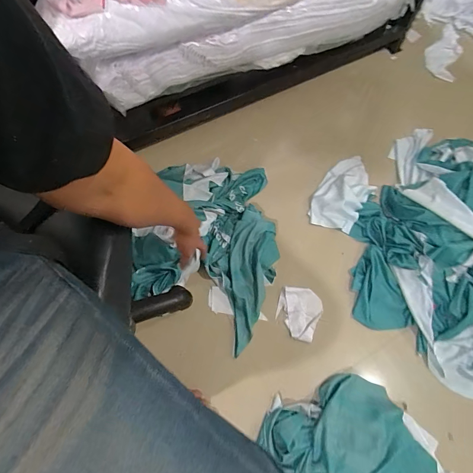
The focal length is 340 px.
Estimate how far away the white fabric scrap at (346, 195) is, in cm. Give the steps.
Edges: (360, 157), (317, 225)
Real span ≈ 23.9 cm
Span in pixels = √((360 − 317)² + (225 − 157)²) = 80 px
Depth = focal length × real span / span in pixels = 340 × 23.9 / 80 = 101.6 cm
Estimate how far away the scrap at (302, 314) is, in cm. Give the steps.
Edges: (309, 288), (292, 338)
Real span ≈ 13.7 cm
Span in pixels = √((309 − 292)² + (338 − 288)²) = 53 px
Depth = focal length × real span / span in pixels = 340 × 13.7 / 53 = 87.9 cm
